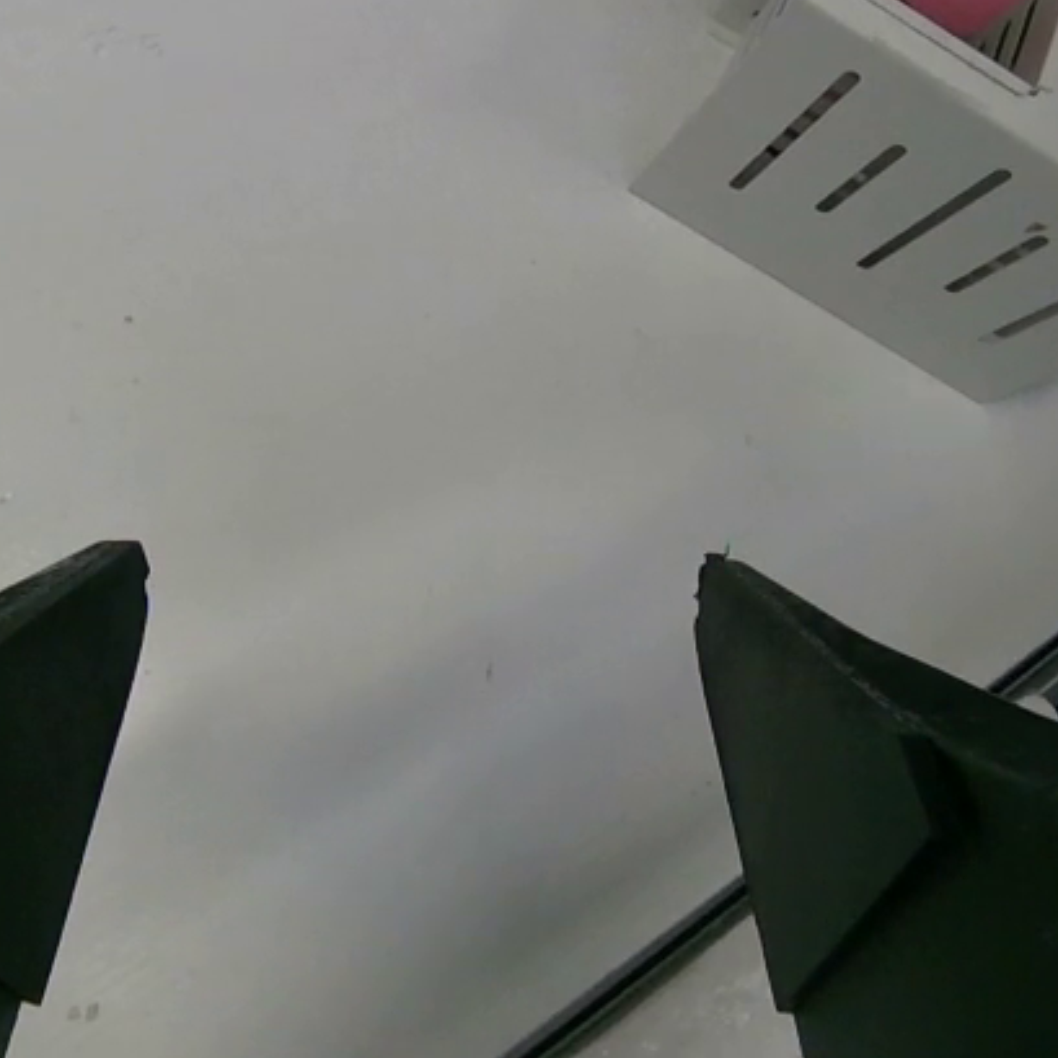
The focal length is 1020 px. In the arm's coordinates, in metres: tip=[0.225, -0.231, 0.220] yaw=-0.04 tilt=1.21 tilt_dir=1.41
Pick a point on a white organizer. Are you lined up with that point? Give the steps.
White organizer: pixel (917, 179)
Spot straight below the gripper: (261, 689)
Gap right in the image ~ 0.206 m
Gap up in the image ~ 0.173 m
Image right, in the arm's axes = (cos(yaw), sin(yaw)) = (cos(-0.04), sin(-0.04)) = (0.999, -0.040)
Image up, in the arm's axes = (-sin(yaw), cos(yaw)) = (0.040, 0.999)
Move = gap right * image right + gap up * image up = 0.206 * (0.999, -0.040) + 0.173 * (0.040, 0.999) = (0.213, 0.165) m
New position = tip + move = (0.225, -0.231) + (0.213, 0.165) = (0.438, -0.066) m
Length of the move = sqrt(0.213**2 + 0.165**2) = 0.269 m
Lined up (within 0.02 m)? 0.269 >= 0.02, so no
